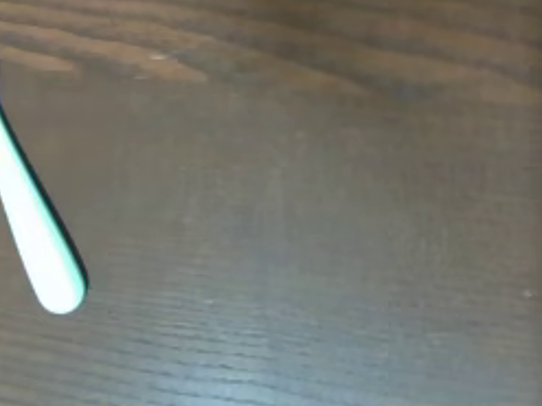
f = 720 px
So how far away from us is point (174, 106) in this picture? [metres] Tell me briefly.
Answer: From the lens, point (174, 106) is about 0.326 metres away.
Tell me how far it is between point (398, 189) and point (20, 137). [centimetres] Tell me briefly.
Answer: Measured point to point, point (398, 189) and point (20, 137) are 17.6 centimetres apart.
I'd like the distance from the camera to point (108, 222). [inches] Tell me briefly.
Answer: In camera coordinates, point (108, 222) has a depth of 12.9 inches.
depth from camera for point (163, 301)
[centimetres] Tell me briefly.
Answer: Point (163, 301) sits 32.5 centimetres from the camera.
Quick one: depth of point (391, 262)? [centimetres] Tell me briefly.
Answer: The camera sees point (391, 262) at a depth of 31.9 centimetres.
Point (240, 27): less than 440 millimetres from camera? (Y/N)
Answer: Y
